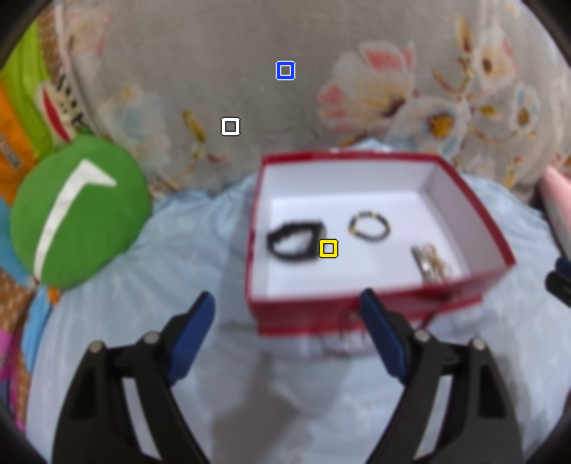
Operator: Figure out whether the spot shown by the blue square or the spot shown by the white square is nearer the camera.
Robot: The spot shown by the blue square.
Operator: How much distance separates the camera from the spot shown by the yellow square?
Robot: 30.6cm.
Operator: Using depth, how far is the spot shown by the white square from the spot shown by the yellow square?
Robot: 26.0cm.
